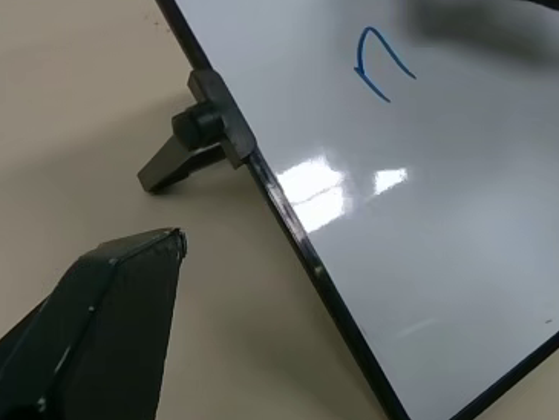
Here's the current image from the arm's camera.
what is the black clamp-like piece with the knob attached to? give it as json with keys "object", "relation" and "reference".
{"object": "black clamp-like piece with knob", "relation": "on the edge of", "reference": "whiteboard"}
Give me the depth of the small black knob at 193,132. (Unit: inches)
Somewhere near 7.5 inches.
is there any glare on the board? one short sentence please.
yes, there are bright white reflections on its shiny surface.
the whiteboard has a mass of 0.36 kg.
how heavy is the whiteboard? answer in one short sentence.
the whiteboard has a mass of 0.36 kg.
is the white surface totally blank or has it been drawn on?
drawn on, but mostly blank
